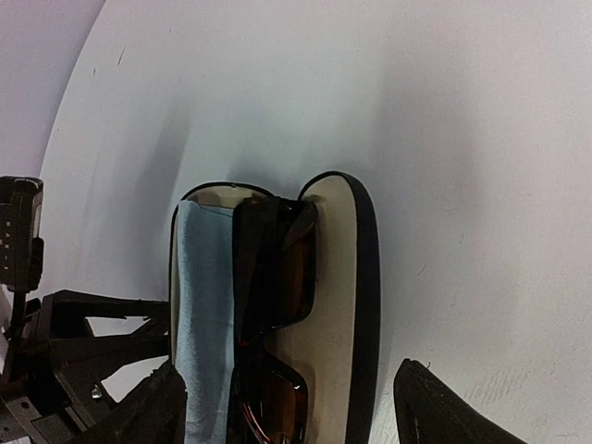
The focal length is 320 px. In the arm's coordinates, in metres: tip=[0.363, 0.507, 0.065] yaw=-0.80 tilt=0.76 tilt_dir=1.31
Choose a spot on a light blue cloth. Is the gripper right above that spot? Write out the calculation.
Light blue cloth: at (204, 363)
Where the gripper would land: (340, 348)
Offset right in the image ≈ -0.056 m
Offset up in the image ≈ -0.006 m
Image right, in the arm's axes = (cos(yaw), sin(yaw)) = (cos(-0.80), sin(-0.80)) = (0.697, -0.717)
Image up, in the arm's axes = (-sin(yaw), cos(yaw)) = (0.717, 0.697)
Move = offset right × image right + offset up × image up = -0.056 × (0.697, -0.717) + (-0.006) × (0.717, 0.697) = (-0.043, 0.036) m
Goal = tip + move = (0.363, 0.507) + (-0.043, 0.036) = (0.320, 0.543) m
Distance to move = √((-0.043)² + 0.036²) = 0.056 m
Lined up (within 0.02 m)? 0.056 ≥ 0.02, so no
